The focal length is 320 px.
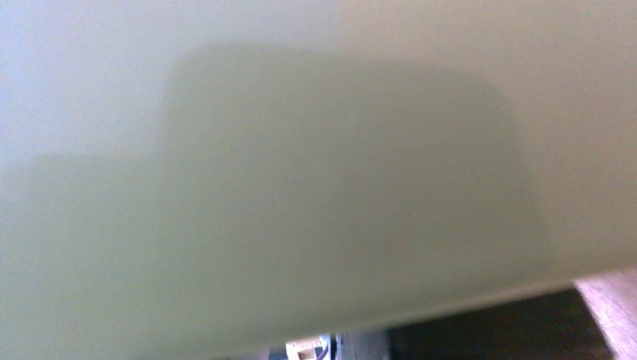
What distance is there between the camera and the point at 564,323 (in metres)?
0.030
